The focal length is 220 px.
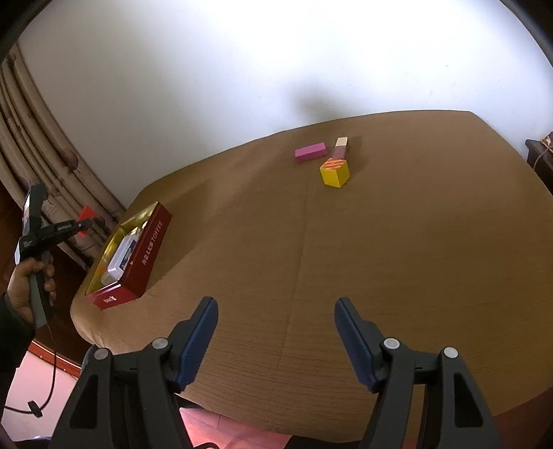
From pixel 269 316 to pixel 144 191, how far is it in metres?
0.793

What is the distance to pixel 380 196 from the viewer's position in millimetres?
268

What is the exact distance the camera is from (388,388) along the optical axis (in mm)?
45

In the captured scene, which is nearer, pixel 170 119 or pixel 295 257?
pixel 295 257

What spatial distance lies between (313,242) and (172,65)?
0.610 m

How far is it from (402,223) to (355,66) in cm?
39.9

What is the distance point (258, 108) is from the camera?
0.518 meters

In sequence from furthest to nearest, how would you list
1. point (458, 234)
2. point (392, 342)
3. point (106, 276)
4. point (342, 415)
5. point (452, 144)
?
point (106, 276)
point (452, 144)
point (458, 234)
point (342, 415)
point (392, 342)

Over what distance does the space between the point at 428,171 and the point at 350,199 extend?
0.136 m

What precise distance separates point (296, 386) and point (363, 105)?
561 millimetres

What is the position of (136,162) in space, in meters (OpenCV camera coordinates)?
(-0.558, -0.259, 0.717)

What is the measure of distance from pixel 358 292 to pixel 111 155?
1.014 m

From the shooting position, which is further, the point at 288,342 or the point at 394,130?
the point at 394,130

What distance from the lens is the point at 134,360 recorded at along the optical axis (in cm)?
5.8

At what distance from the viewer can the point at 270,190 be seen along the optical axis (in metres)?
0.378

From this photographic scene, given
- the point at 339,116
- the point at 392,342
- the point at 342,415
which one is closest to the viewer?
the point at 392,342

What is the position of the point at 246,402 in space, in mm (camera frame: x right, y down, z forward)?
(-29, 167, 153)

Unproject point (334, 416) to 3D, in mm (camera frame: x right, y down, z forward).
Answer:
(47, 154, 119)

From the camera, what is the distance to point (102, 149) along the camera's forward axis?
68.6 centimetres

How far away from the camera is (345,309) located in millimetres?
91

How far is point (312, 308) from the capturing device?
0.665 ft

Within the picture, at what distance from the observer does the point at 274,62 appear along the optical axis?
41.6 centimetres

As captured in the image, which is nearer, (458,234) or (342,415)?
(342,415)
